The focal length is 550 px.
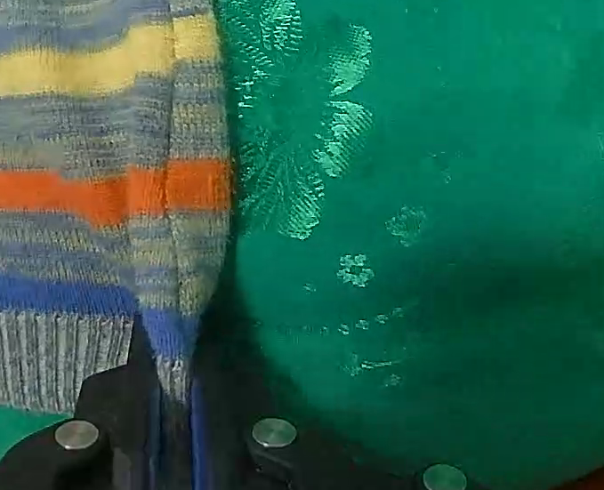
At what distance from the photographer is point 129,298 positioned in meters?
0.107

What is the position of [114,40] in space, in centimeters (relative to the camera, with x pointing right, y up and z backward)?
(-3.9, 4.3, -10.5)

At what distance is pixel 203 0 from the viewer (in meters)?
0.102

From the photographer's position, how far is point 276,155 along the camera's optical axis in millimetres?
106

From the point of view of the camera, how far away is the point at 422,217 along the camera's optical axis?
10.4 cm

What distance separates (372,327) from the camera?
0.356 feet

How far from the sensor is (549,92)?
0.322 ft

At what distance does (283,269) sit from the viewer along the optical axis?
0.355 feet

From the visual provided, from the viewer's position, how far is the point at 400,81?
0.331ft

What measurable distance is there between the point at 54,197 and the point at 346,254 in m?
0.062

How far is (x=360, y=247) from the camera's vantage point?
0.348ft

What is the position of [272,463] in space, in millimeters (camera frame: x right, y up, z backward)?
(-3, -32, -77)

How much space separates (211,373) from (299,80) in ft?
0.190

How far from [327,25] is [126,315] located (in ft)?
0.234

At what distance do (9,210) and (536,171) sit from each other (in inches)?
4.41

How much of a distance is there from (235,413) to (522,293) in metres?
0.060

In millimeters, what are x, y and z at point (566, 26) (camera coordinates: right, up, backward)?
(56, 41, -96)
